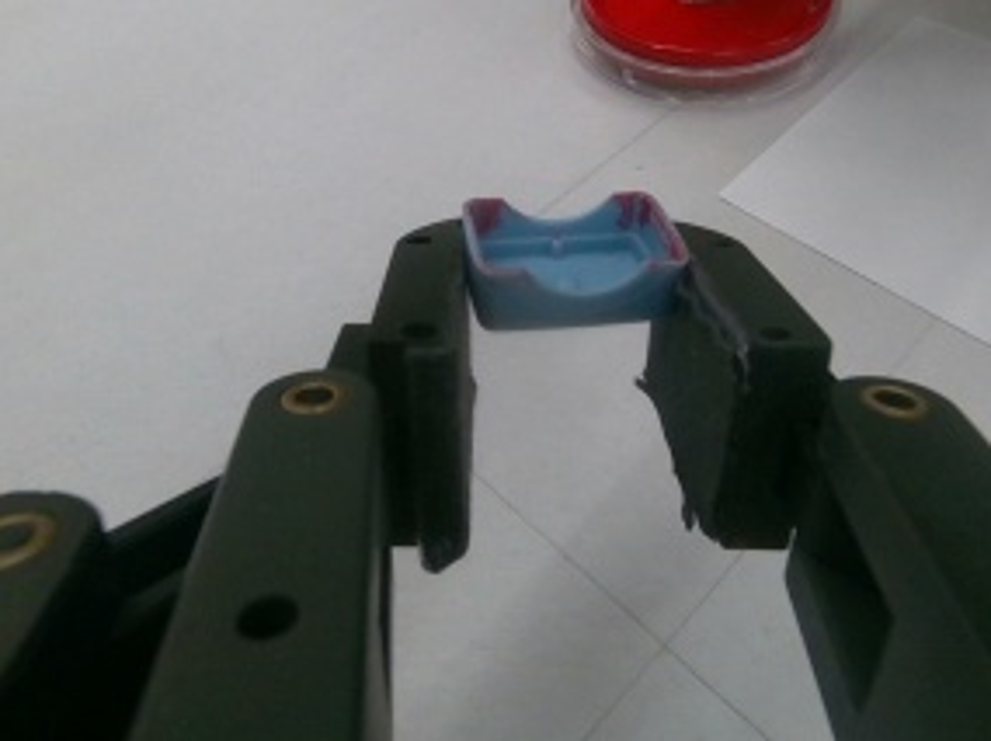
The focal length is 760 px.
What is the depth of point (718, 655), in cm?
13.4
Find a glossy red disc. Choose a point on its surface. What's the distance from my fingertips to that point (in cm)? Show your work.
Where the fingertips would meet: pixel (544, 325), depth ≈ 10.8 cm
Glossy red disc: pixel (735, 33), depth ≈ 21.8 cm
Ahead = object depth − fingertip depth = 21.8 − 10.8 = 11.0 cm
Right of the fingertips ≈ 6.0 cm
Down from the fingertips ≈ -9.0 cm
Distance = √(ahead² + right² + down²) = √(11.0² + 6.0² + (-9.0)²) = 15.4 cm
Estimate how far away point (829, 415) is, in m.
0.076
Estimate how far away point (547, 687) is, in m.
0.133
